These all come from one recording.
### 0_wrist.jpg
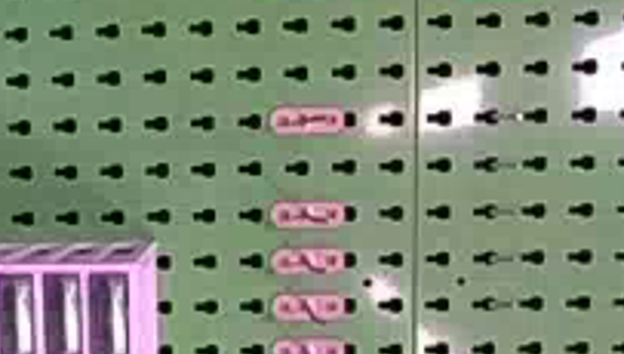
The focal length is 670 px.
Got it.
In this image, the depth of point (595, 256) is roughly 0.76 m.
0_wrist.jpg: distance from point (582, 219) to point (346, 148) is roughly 0.26 m
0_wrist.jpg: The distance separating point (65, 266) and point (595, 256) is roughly 0.55 m.
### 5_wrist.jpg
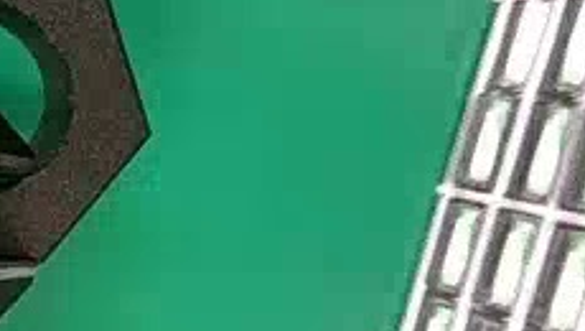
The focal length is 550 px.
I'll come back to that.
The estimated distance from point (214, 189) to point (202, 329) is 0.10 m.
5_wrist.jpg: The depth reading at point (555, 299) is 0.37 m.
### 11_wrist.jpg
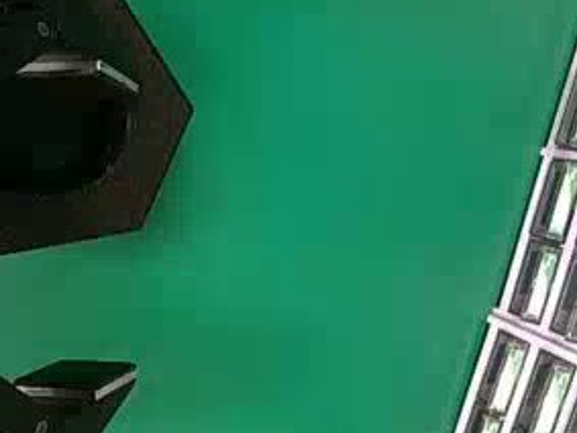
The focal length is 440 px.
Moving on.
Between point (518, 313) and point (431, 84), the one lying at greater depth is point (518, 313).
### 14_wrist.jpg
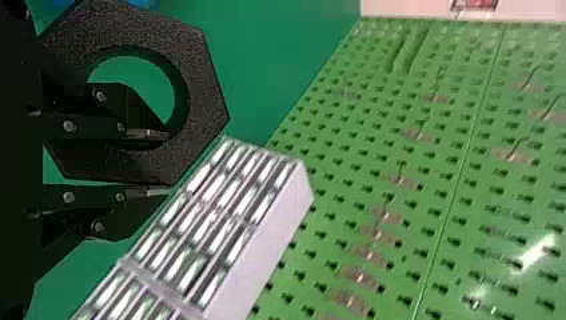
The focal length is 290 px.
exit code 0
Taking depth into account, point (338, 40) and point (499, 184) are 0.71 m apart.
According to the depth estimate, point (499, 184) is 0.61 m from the camera.
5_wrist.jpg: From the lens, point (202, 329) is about 0.36 m away.
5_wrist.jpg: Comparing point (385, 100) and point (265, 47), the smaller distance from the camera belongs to point (265, 47).
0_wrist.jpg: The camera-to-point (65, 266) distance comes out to 0.54 m.
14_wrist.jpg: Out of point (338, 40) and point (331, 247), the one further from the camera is point (338, 40).
